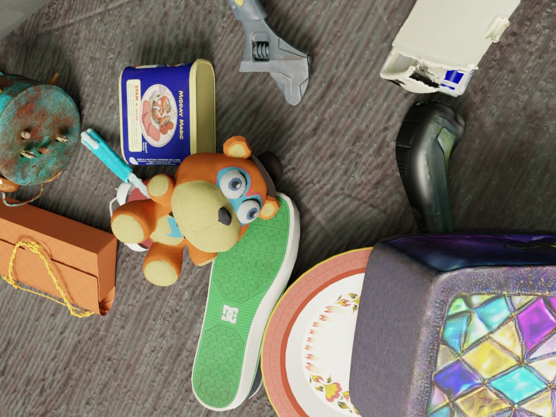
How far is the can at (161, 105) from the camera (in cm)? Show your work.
Edges: (166, 64), (166, 165)
True span across the line of sight: about 11.1 cm
Span in pixels = 165 - 64 = 101 px
Focal length: about 550 px
Distance from the camera = focal length * true span / span in pixels = 550 * 11.1 / 101 = 60.4 cm
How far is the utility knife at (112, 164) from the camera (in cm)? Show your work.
Edges: (81, 132), (149, 197)
True span across the line of sight: about 10.8 cm
Span in pixels = sqrt((149 - 81)^2 + (197 - 132)^2) = 94 px
Distance from the camera = focal length * true span / span in pixels = 550 * 10.8 / 94 = 63.2 cm
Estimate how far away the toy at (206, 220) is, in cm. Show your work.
Edges: (144, 261), (281, 166)
True span across the line of sight: about 16.9 cm
Span in pixels = sqrt((281 - 144)^2 + (261 - 166)^2) = 167 px
Distance from the camera = focal length * true span / span in pixels = 550 * 16.9 / 167 = 55.7 cm
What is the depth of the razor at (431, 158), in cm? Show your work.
Edges: (437, 100), (421, 232)
True span across the line of sight: about 12.7 cm
Span in pixels = sqrt((437 - 421)^2 + (232 - 100)^2) = 133 px
Distance from the camera = focal length * true span / span in pixels = 550 * 12.7 / 133 = 52.5 cm
